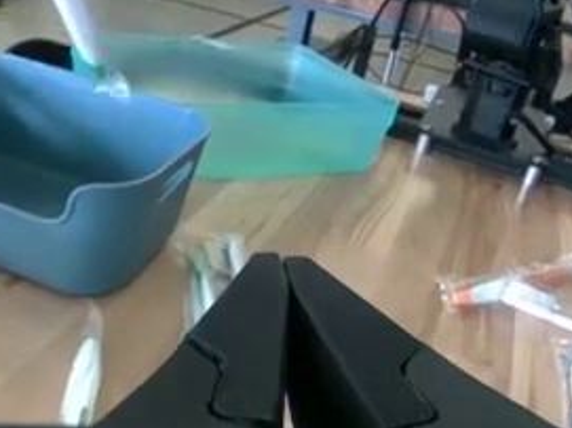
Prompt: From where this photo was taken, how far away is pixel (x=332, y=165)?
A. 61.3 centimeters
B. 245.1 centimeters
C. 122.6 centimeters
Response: A.

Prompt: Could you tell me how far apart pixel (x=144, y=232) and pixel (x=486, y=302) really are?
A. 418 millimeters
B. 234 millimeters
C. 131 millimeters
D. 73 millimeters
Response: B.

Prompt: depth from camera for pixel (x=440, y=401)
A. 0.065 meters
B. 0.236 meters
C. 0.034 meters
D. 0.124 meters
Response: A.

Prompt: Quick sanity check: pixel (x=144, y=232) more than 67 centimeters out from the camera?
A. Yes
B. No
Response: B.

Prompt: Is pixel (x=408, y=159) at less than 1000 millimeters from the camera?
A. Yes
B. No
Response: A.

